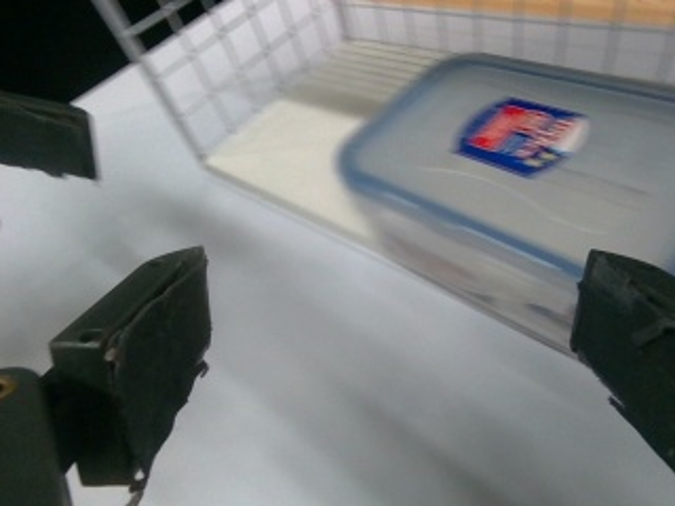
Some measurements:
The camera sees the surface at (100, 266) at a depth of 27.7 cm.
The image puts the surface at (279, 361) at a depth of 20.3 cm.
The estimated distance from the surface at (83, 207) to the surface at (254, 273) is 16.3 cm.
Of the surface at (249, 357) and the surface at (83, 207), the more distant from the viewpoint is the surface at (83, 207).
The nearer to the camera, of the surface at (538, 104) and the surface at (254, 273), is the surface at (538, 104).
The depth at the surface at (53, 260) is 29.1 cm.
